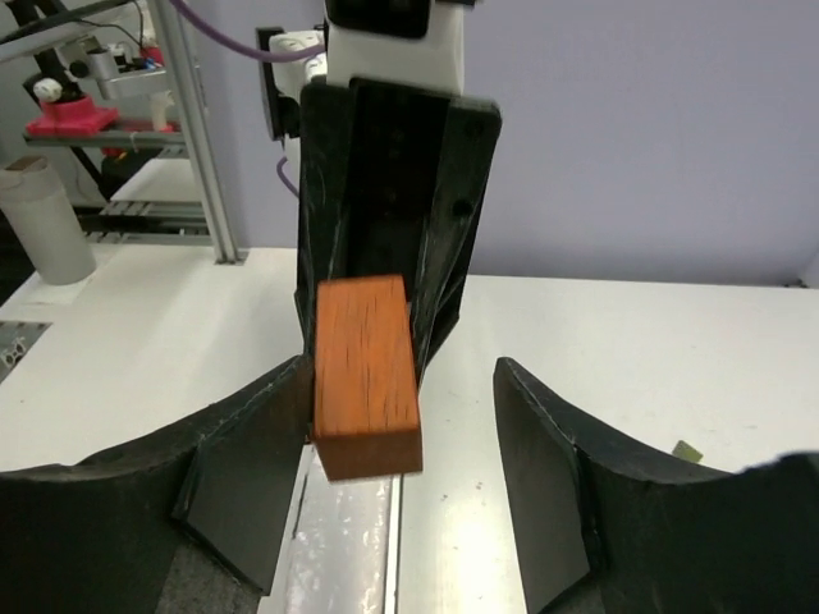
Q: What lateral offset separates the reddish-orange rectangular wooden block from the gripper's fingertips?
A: About 0.009 m left.
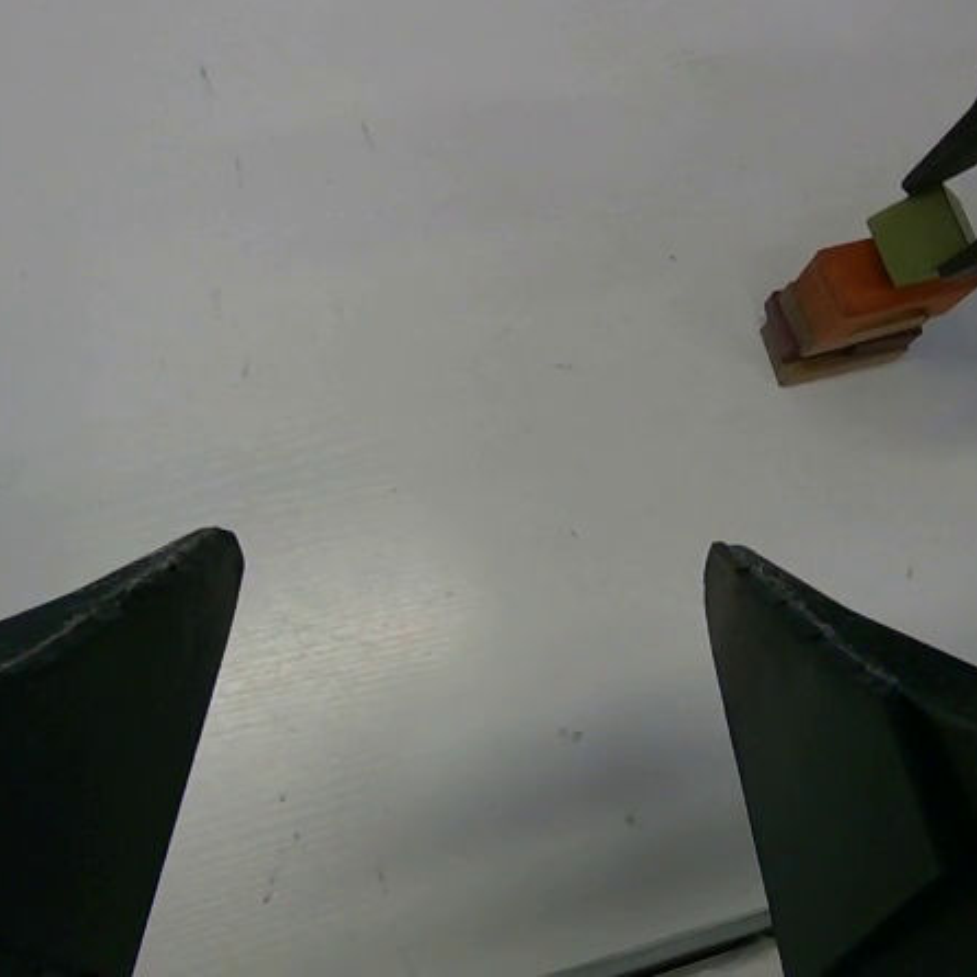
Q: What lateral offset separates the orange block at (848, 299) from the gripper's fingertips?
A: About 0.137 m right.
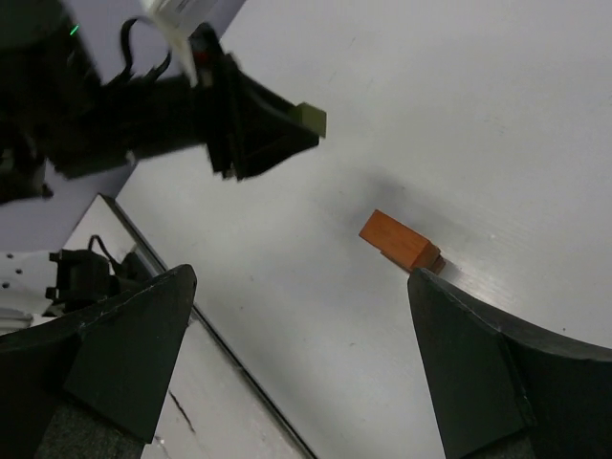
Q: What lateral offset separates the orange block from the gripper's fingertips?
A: About 0.087 m right.
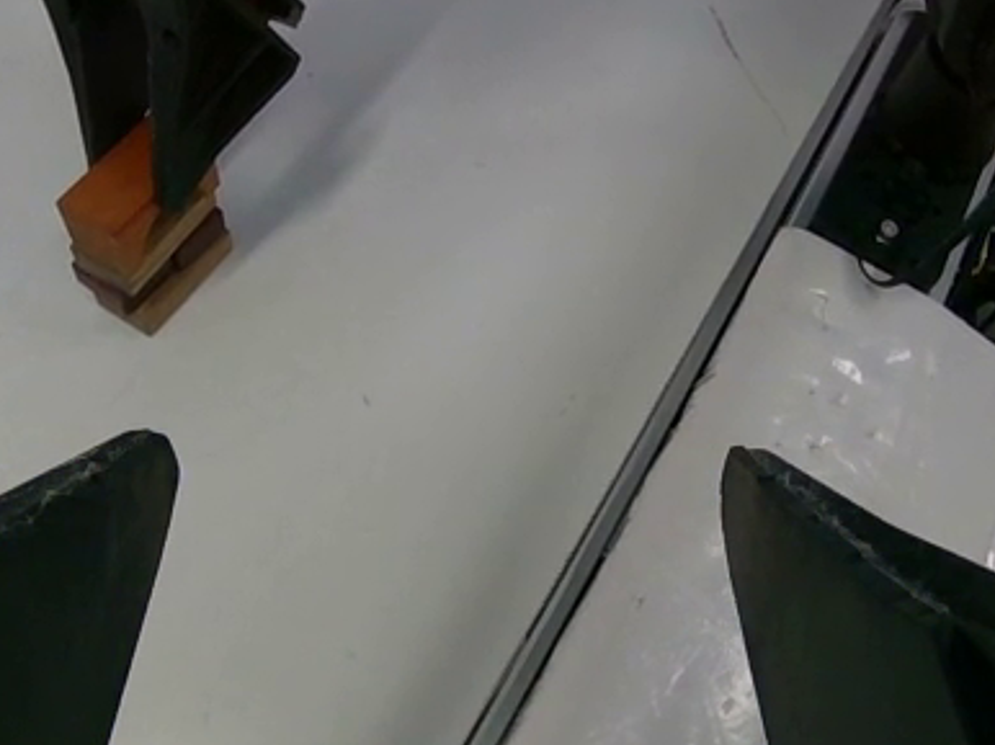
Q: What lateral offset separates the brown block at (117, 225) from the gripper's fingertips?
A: About 0.135 m left.
